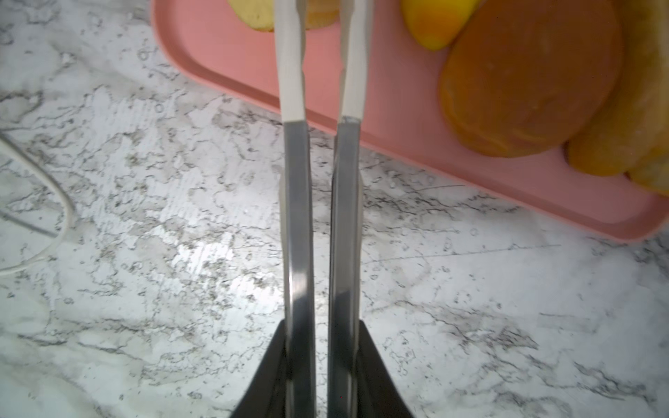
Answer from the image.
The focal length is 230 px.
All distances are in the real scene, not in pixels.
Query: What is the Euclidean distance between point x=162, y=121 and point x=58, y=222?
Result: About 10.0 cm
Query: From where the camera is, is point x=555, y=43 the more distant one compared to point x=162, y=121?
Result: Nope
Query: Let me know the depth of point x=126, y=176.
Result: About 16.0 cm
Query: How far is point x=474, y=14 from where the picture was taken?
Result: About 13.4 cm
Query: From where this photo was taken, how far away is point x=58, y=222?
Result: About 16.2 cm
Query: How far does the camera sit from point x=392, y=341?
Result: About 19.2 cm
